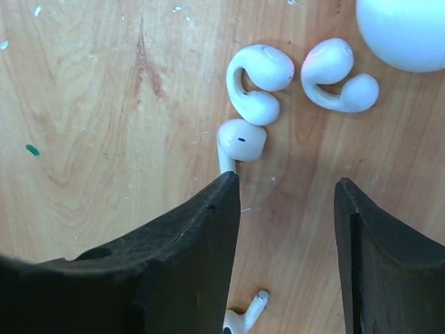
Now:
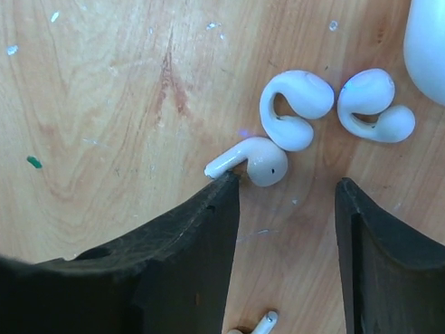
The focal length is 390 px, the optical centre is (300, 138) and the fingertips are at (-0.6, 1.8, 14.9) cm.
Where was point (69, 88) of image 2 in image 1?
[56, 77]
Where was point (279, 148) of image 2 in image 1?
[250, 124]
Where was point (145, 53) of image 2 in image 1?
[120, 40]
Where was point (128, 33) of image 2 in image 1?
[103, 21]
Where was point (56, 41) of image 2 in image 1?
[41, 33]
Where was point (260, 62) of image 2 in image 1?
[225, 40]
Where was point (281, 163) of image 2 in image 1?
[254, 139]
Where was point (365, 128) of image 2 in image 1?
[331, 100]
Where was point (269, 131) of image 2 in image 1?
[238, 107]
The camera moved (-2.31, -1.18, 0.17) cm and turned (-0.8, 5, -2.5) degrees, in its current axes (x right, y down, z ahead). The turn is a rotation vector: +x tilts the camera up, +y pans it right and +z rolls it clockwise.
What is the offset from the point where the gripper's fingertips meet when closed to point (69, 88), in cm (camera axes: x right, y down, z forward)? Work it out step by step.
In image 1: (56, 77)
Lens distortion: small
Corrected for the turn = (56, 77) rotated by (0.8, -5, 2.5) degrees = (8, 55)
Disparity in x = 8 - 69 = -61 px
Pixels from centre = 8 - 300 = -292 px
Depth = (focal length * move right - pixels from centre * move ahead) / disparity = (390 * (-2.31) - (-292) * 0.17) / (-61) = (-900.9 - (-49.64)) / (-61) = -851.26 / (-61) = 14.0 cm
Right of the camera = (x - centre x) * depth / focal length = (69 - 300) * 14.0 / 390 = -8.3 cm
Down from the camera = (y - centre y) * depth / focal length = (88 - 138) * 14.0 / 390 = -1.8 cm
Offset = (right, down, depth) - fingertips = (-8.3, -1.8, 14.0) - (-0.6, 1.8, 14.9) = (-7.7, -3.6, -0.9) cm
Between the fingers? no
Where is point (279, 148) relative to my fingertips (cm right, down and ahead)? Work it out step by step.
In image 1: (250, 124)
Lens distortion: small
Corrected for the turn = (250, 124) rotated by (0.8, -5, 2.5) degrees = (216, 115)
Disparity in x = 216 - 279 = -63 px
Pixels from centre = 216 - 300 = -84 px
Depth = (focal length * move right - pixels from centre * move ahead) / disparity = (390 * (-2.31) - (-84) * 0.17) / (-63) = (-900.9 - (-14.28)) / (-63) = -886.62 / (-63) = 14.1 cm
Right of the camera = (x - centre x) * depth / focal length = (279 - 300) * 14.1 / 390 = -0.8 cm
Down from the camera = (y - centre y) * depth / focal length = (148 - 138) * 14.1 / 390 = 0.4 cm
Offset = (right, down, depth) - fingertips = (-0.8, 0.4, 14.1) - (-0.6, 1.8, 14.9) = (-0.2, -1.4, -0.8) cm
Between the fingers? maybe
